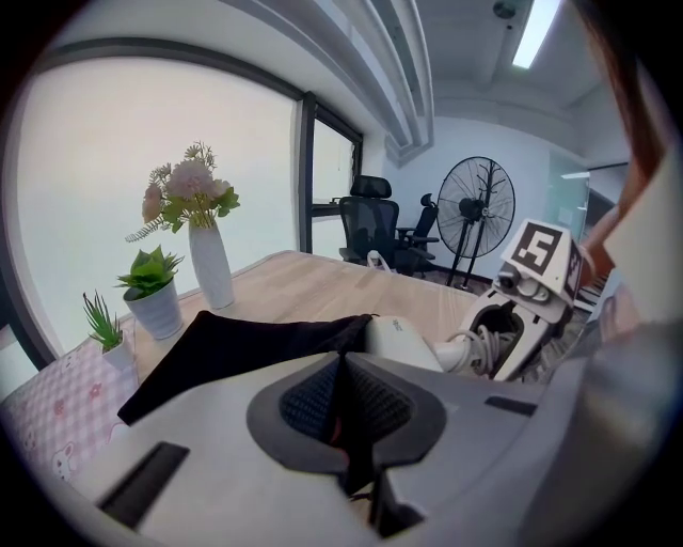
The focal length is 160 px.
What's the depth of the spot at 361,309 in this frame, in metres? 0.347 metres
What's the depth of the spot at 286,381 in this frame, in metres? 0.067 metres
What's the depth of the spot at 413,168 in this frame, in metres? 2.236 metres
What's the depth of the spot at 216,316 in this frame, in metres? 0.261 metres
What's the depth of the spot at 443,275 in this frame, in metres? 2.442 metres
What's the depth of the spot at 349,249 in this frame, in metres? 1.027 metres
